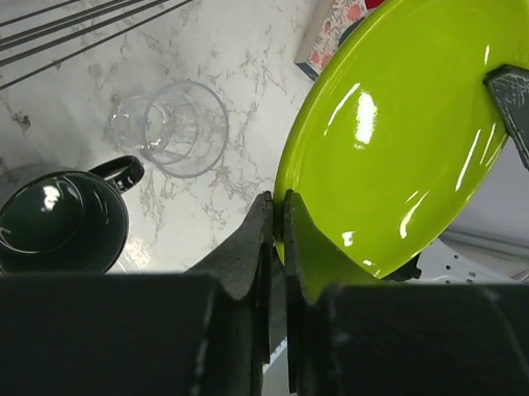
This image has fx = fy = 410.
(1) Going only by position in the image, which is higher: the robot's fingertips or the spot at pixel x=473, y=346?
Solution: The robot's fingertips are higher in the image.
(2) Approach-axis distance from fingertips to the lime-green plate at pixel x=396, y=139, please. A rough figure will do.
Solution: 5 cm.
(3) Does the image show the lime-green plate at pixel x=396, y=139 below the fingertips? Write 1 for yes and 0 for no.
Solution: 0.
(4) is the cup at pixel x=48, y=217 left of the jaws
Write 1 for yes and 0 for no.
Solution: 1
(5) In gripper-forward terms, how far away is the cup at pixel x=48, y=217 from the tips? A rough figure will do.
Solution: 10 cm more.
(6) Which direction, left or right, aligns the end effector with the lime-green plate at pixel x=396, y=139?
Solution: Confirmed: right.
